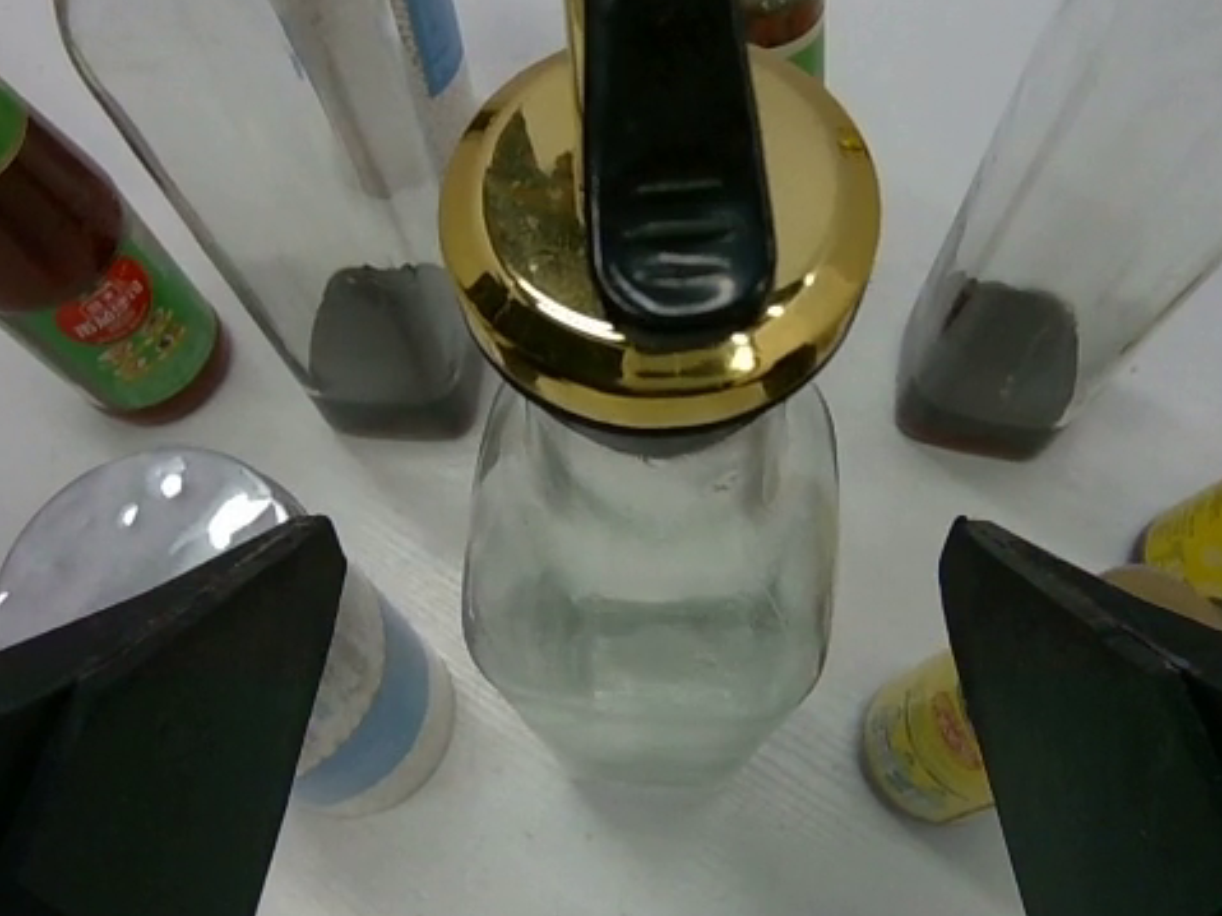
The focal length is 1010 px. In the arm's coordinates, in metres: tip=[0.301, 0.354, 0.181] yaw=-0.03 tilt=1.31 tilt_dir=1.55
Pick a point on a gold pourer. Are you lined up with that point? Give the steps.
Gold pourer: at (521, 243)
Spot straight below the gripper: (634, 540)
Gap right in the picture ≈ -0.007 m
Gap up in the picture ≈ -0.002 m
Picture right, in the arm's axes = (cos(yaw), sin(yaw)) = (cos(-0.03), sin(-0.03)) = (1.000, -0.030)
Picture up, in the arm's axes = (-sin(yaw), cos(yaw)) = (0.030, 1.000)
Move = gap right × picture right + gap up × picture up = -0.007 × (1.000, -0.030) + (-0.002) × (0.030, 1.000) = (-0.007, -0.002) m
Goal = tip + move = (0.301, 0.354) + (-0.007, -0.002) = (0.294, 0.352) m
Length of the move = √((-0.007)² + (-0.002)²) = 0.007 m
Lined up (within 0.02 m)? 0.007 < 0.02, so yes
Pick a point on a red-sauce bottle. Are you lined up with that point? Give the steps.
Red-sauce bottle: at (11, 213)
Spot straight below the gripper: (634, 540)
Gap right in the picture ≈ -0.159 m
Gap up in the picture ≈ 0.105 m
Picture right, in the arm's axes = (cos(yaw), sin(yaw)) = (cos(-0.03), sin(-0.03)) = (1.000, -0.030)
Picture up, in the arm's axes = (-sin(yaw), cos(yaw)) = (0.030, 1.000)
Move = gap right × picture right + gap up × picture up = -0.159 × (1.000, -0.030) + 0.105 × (0.030, 1.000) = (-0.156, 0.110) m
Goal = tip + move = (0.301, 0.354) + (-0.156, 0.110) = (0.145, 0.464) m
Length of the move = √((-0.156)² + 0.110²) = 0.191 m
Lined up (within 0.02 m)? 0.191 ≥ 0.02, so no
